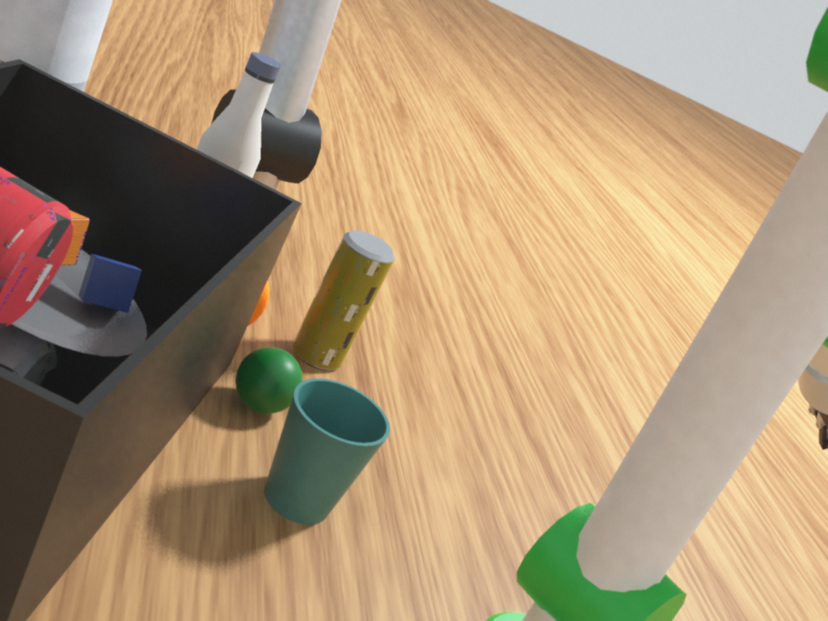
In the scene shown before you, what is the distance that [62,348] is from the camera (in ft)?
2.436

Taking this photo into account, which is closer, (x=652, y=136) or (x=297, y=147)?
(x=297, y=147)

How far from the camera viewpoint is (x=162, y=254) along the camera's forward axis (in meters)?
0.800

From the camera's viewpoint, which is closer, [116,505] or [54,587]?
[54,587]

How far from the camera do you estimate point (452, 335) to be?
3.641 feet

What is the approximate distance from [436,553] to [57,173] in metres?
0.450

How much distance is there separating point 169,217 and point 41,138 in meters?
0.124

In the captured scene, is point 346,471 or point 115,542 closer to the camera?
point 115,542

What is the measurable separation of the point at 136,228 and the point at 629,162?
213.8cm

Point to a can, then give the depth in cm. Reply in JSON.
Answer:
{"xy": [343, 300], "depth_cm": 86.3}

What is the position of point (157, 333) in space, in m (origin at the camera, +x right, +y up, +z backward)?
(-0.141, -0.013, -0.508)

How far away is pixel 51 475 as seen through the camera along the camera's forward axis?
0.436 m

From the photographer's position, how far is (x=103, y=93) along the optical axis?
127.4 centimetres

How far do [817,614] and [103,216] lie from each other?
787mm

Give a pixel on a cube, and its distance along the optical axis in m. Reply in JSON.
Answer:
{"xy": [109, 283], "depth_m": 0.666}

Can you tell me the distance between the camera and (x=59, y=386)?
27.60 inches

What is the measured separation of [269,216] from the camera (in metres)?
0.773

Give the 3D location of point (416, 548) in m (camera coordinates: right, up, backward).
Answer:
(0.002, -0.188, -0.732)

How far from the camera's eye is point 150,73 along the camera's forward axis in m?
1.439
